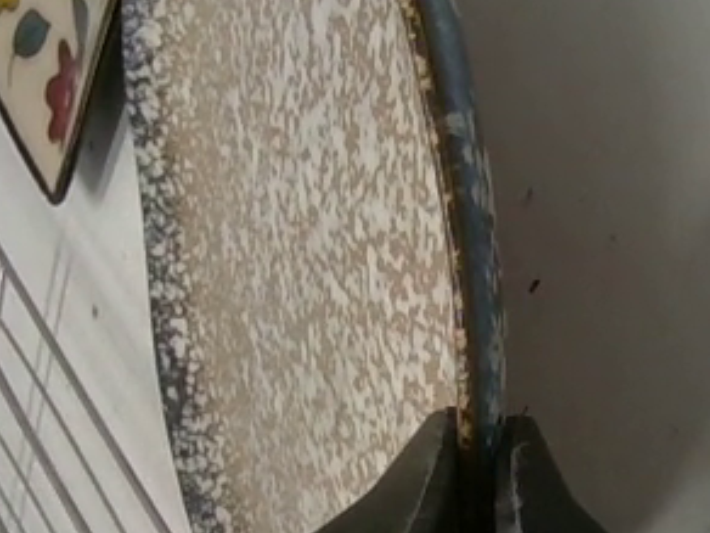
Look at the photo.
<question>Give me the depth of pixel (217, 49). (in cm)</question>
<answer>About 24.9 cm from the camera.</answer>
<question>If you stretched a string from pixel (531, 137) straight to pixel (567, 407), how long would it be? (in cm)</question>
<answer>It's about 6.5 cm.</answer>
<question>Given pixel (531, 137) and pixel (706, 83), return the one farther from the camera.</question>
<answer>Pixel (531, 137), by depth.</answer>
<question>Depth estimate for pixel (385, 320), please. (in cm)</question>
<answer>18.6 cm from the camera.</answer>
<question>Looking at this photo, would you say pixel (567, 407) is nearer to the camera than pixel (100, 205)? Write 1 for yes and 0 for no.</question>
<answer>1</answer>
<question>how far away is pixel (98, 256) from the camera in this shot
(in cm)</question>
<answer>43.5 cm.</answer>
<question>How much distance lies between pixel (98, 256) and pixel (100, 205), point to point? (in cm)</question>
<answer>Approximately 2.3 cm.</answer>
